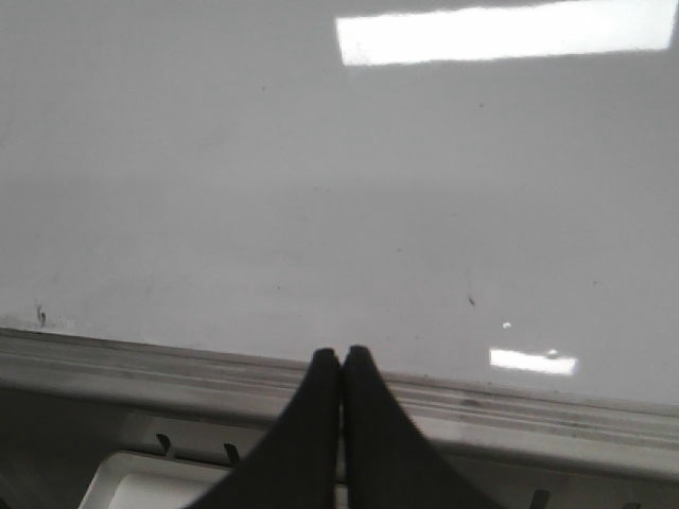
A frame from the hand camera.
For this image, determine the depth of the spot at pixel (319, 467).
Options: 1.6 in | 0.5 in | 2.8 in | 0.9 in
2.8 in
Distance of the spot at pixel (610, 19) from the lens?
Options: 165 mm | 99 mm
165 mm
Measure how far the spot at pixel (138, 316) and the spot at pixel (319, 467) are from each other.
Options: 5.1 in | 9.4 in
5.1 in
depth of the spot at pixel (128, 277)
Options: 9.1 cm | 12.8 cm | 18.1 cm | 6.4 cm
18.1 cm
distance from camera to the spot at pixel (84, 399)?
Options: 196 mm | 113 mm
196 mm
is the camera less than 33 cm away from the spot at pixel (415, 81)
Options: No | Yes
Yes
